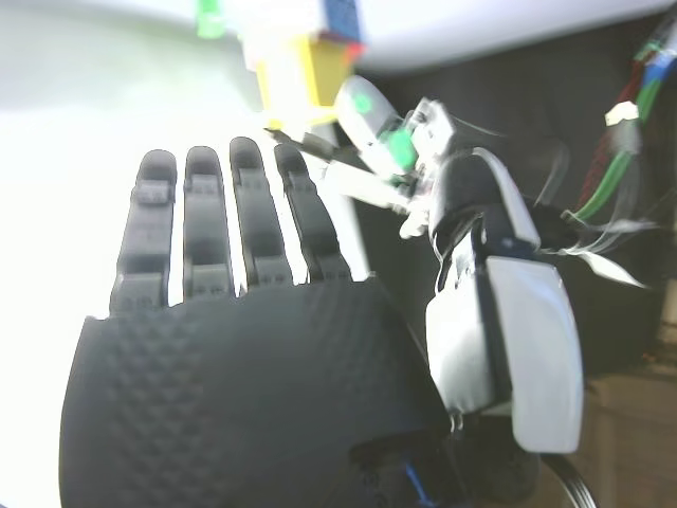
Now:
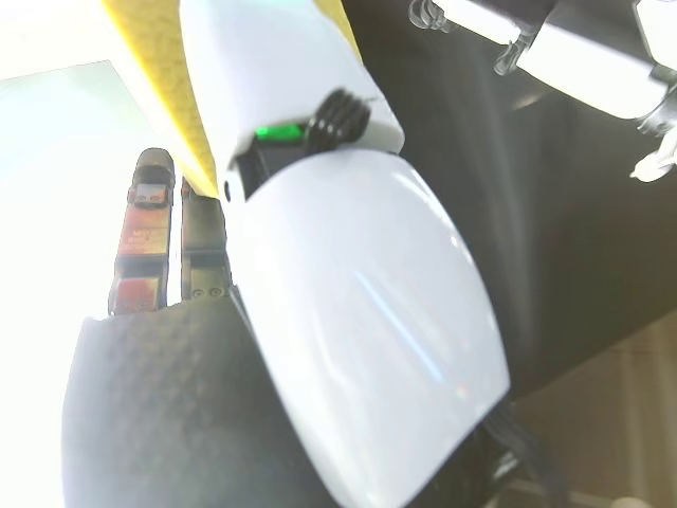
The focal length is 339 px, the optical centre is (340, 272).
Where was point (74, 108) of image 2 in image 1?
[225, 87]
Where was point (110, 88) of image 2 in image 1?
[244, 85]
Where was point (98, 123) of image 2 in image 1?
[233, 99]
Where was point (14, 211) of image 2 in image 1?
[182, 120]
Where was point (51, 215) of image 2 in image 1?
[196, 130]
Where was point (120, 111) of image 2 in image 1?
[244, 98]
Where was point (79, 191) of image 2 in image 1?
[213, 126]
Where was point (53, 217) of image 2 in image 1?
[197, 132]
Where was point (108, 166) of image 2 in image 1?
[230, 121]
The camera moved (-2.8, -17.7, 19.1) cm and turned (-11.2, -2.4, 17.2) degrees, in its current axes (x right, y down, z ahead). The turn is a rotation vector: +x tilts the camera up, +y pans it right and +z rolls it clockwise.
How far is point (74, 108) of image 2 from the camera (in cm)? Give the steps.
Same point in image 1: (225, 87)
Lens distortion: too large to triangulate
Depth ≈ 25.9 cm
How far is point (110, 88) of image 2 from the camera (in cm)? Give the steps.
Same point in image 1: (244, 85)
Lens distortion: too large to triangulate
Depth ≈ 27.9 cm
